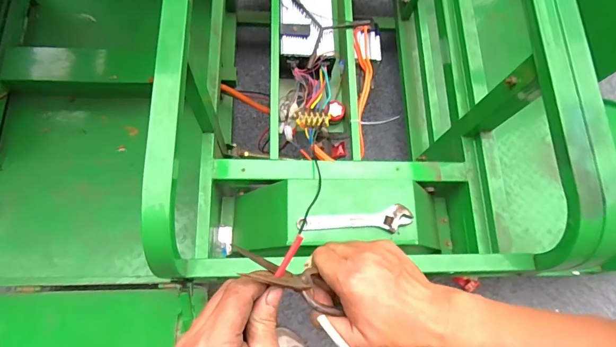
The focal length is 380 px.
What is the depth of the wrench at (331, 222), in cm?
79.4
